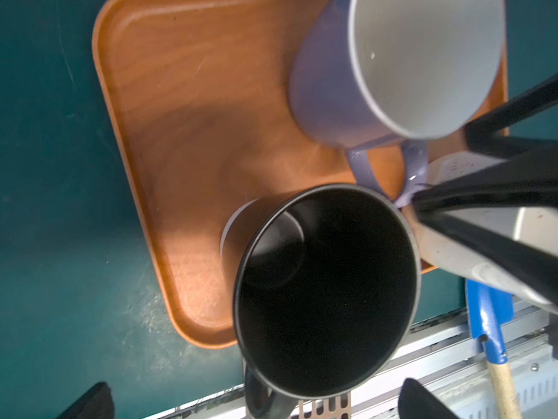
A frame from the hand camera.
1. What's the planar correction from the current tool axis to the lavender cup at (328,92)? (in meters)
right 0.037, up 0.073
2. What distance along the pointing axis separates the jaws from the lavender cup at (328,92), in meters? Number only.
0.096
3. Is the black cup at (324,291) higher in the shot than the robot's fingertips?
yes
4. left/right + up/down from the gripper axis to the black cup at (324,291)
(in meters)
right 0.043, down 0.034
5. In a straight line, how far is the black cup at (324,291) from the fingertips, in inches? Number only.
3.7
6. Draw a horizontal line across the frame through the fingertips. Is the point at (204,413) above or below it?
below
